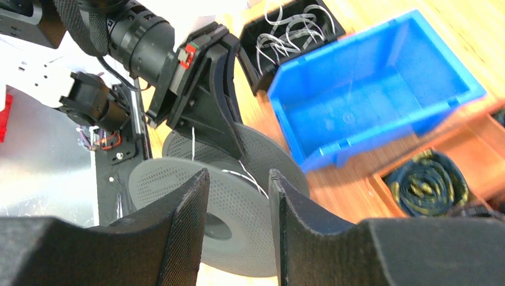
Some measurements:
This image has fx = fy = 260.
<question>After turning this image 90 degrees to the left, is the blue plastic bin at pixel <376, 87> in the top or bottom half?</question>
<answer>top</answer>
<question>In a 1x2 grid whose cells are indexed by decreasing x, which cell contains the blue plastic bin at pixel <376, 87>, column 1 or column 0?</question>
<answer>column 0</answer>
